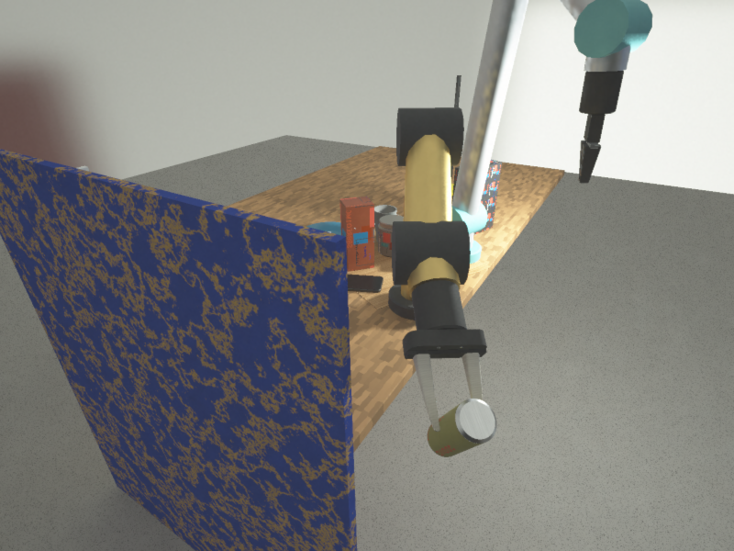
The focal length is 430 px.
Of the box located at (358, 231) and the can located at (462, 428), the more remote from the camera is the box.
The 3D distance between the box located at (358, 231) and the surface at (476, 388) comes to 63cm.
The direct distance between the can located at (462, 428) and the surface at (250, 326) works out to 34cm.
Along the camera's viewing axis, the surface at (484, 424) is 52cm out.
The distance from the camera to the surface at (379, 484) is 157cm.
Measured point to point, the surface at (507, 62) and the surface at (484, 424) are 80cm apart.
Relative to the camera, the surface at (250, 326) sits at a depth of 65cm.
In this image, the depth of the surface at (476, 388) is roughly 61cm.
